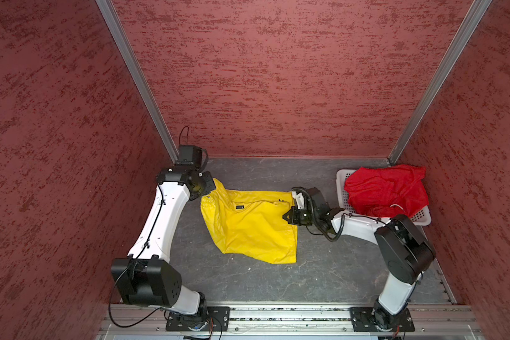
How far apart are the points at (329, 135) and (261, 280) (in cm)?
75.6
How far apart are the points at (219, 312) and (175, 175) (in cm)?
51.0
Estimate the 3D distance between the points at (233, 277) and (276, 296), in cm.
17.5
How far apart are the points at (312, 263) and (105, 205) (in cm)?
76.1
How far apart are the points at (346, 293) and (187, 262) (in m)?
0.608
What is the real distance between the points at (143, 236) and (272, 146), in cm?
85.5
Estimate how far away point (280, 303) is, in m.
0.801
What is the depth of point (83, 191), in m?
0.668
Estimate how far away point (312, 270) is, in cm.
86.2
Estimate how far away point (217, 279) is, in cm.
83.7
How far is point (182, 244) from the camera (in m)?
0.927
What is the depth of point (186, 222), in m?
0.997
